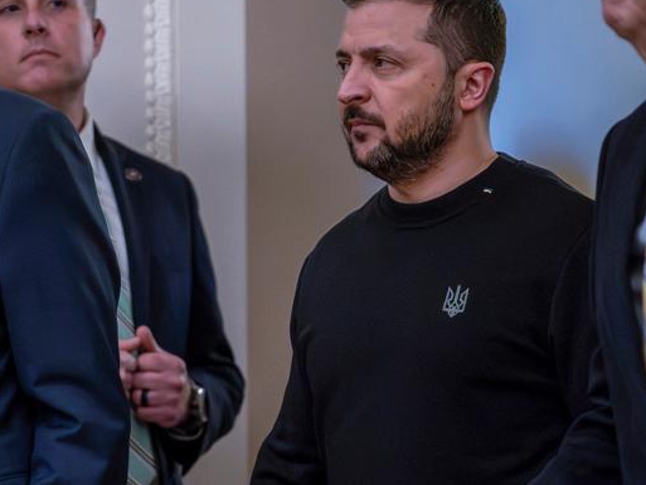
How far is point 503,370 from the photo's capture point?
2.90 meters

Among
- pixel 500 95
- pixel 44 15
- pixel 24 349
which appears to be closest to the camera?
pixel 24 349

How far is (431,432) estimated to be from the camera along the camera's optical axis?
9.53 feet

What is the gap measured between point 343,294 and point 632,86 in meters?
2.53

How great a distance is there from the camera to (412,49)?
3.20 meters

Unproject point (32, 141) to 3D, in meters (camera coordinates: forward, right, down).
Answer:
(2.83, -0.39, -0.14)

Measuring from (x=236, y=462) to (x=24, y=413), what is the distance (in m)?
1.55

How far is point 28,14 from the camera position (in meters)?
3.84

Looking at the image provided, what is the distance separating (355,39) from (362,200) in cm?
136

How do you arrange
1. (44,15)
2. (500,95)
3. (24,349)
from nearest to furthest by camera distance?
(24,349) → (44,15) → (500,95)

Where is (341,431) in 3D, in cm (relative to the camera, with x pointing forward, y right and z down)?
(300, 3, 27)

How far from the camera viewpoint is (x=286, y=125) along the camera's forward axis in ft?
14.4

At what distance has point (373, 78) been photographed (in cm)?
319

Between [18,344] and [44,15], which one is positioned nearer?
[18,344]

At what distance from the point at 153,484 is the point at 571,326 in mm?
996

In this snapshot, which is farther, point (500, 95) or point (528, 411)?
point (500, 95)

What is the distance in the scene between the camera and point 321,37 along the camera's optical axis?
4.48 m

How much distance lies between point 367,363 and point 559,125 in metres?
2.37

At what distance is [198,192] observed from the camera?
4.33m

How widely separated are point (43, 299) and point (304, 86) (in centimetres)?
178

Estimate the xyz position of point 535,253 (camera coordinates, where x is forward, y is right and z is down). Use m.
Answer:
(2.97, 0.30, 0.02)

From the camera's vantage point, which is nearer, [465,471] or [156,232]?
[465,471]

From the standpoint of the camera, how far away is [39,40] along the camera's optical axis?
3848mm
